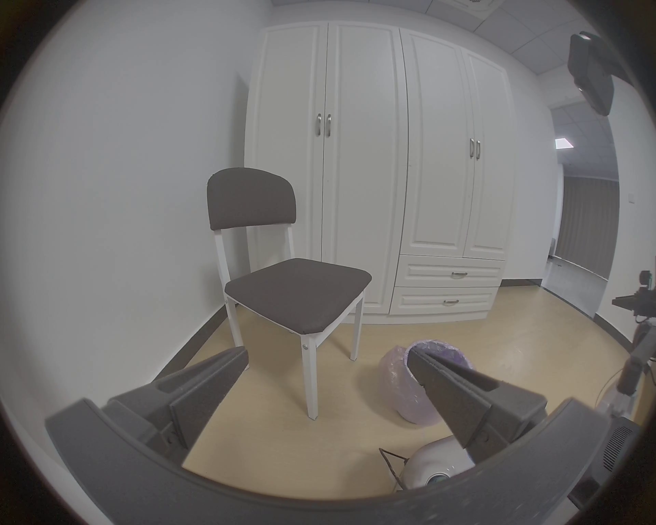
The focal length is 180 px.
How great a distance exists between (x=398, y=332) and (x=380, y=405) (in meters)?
0.488

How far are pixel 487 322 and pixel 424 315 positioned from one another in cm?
54.9

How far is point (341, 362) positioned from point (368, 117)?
1.150 meters

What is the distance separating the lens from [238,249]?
1.103 m

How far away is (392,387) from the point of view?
0.455m

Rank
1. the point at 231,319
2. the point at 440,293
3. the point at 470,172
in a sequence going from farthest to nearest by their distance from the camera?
1. the point at 440,293
2. the point at 470,172
3. the point at 231,319

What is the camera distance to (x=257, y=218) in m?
0.599

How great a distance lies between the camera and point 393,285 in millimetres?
933

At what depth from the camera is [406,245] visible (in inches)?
33.83

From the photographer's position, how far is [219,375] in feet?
0.213

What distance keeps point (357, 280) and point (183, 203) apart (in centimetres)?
82.5

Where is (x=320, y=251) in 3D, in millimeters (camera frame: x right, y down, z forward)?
(-36, -58, 893)

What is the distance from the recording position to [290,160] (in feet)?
2.478

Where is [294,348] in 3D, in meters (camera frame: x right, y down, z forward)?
(-0.167, 0.428, 0.836)

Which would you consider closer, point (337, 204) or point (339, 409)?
point (339, 409)

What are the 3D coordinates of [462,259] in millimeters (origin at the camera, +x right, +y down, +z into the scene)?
(771, -19, 863)

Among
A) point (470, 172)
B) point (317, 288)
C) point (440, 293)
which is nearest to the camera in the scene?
point (317, 288)

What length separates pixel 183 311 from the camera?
667 millimetres

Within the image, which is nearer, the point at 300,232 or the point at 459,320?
the point at 300,232

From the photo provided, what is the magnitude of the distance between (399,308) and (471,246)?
0.554 metres

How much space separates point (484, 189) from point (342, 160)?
0.797m

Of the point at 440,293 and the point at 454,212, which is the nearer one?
the point at 454,212

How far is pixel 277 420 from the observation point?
1.544 feet
